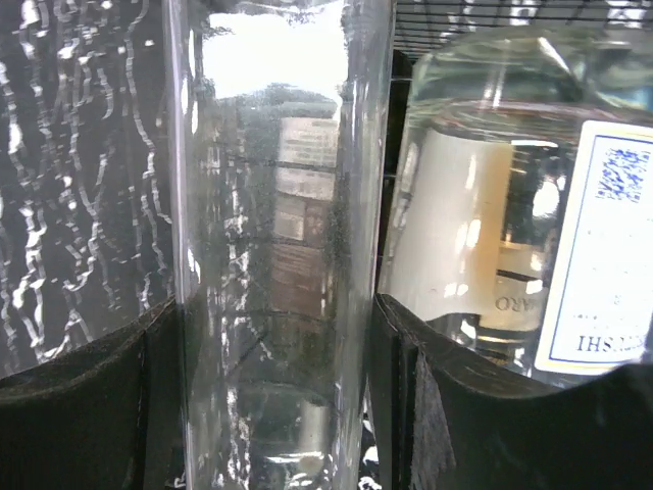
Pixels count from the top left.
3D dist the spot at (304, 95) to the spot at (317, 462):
10.7 centimeters
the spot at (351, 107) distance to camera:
11.5 centimeters
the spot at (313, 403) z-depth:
13.1 centimeters
